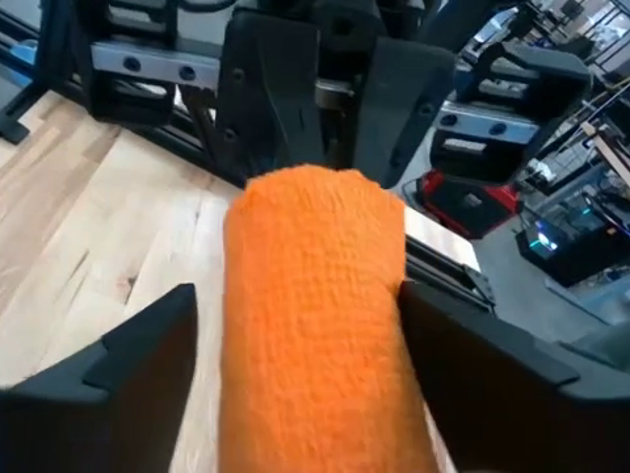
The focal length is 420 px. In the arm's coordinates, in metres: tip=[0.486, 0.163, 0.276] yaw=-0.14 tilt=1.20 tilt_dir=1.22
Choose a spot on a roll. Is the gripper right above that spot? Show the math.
Roll: pixel (316, 302)
Spot straight below the gripper: (296, 305)
Offset right in the picture ≈ -0.005 m (as if seen from straight overhead; perspective puts the point's pixel right of the landing spot)
Offset up in the picture ≈ -0.011 m
Picture right, in the arm's axes = (cos(yaw), sin(yaw)) = (cos(-0.14), sin(-0.14)) = (0.990, -0.140)
Picture up, in the arm's axes = (-sin(yaw), cos(yaw)) = (0.140, 0.990)
Move = offset right × picture right + offset up × picture up = -0.005 × (0.990, -0.140) + (-0.011) × (0.140, 0.990) = (-0.006, -0.010) m
Target = tip + move = (0.486, 0.163) + (-0.006, -0.010) = (0.480, 0.153) m
Length of the move = √((-0.006)² + (-0.010)²) = 0.012 m
Lined up (within 0.02 m)? 0.012 < 0.02, so yes
